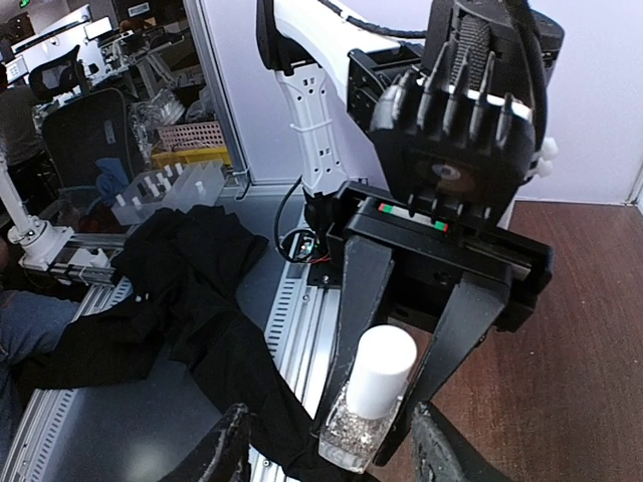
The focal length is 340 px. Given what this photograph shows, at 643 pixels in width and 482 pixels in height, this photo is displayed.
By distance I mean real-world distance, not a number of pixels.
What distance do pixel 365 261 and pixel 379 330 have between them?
0.136 feet

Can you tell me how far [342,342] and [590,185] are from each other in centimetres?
85.2

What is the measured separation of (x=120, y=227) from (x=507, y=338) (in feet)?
3.136

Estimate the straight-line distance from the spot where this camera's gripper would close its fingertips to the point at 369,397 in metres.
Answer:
0.014

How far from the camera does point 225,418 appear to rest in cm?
8.0

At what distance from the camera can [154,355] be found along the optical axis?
498 millimetres

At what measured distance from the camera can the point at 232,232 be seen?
662 millimetres

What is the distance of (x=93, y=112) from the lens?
105.2cm

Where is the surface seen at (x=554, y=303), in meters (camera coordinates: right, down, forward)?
(0.382, 0.109, 0.478)

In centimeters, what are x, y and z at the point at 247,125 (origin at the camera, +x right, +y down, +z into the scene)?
(-17.4, -25.2, 71.6)

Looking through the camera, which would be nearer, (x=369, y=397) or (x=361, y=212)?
(x=369, y=397)

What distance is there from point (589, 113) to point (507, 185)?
0.752 meters

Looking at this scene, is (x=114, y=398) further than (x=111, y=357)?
No

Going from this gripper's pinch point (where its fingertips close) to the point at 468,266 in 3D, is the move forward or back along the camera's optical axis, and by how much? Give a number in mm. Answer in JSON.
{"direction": "forward", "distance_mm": 28}

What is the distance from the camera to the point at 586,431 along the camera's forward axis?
32.1 cm

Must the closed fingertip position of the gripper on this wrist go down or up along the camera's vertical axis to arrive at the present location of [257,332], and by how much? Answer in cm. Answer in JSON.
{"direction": "down", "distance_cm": 8.1}

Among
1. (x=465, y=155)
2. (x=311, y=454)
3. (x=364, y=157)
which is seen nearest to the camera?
(x=465, y=155)

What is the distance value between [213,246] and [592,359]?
0.681 meters

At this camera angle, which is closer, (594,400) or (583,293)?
(594,400)

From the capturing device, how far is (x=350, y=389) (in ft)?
0.319

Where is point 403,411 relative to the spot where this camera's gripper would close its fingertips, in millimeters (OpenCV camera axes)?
(26, 6, 16)

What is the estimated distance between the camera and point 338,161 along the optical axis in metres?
0.495

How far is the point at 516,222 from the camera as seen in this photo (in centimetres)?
62.1

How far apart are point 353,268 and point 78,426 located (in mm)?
602

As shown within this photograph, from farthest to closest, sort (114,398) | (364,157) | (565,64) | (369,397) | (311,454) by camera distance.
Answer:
1. (364,157)
2. (565,64)
3. (114,398)
4. (311,454)
5. (369,397)

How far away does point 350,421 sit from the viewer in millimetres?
100

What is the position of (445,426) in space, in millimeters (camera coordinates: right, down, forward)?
(30, 48, 74)
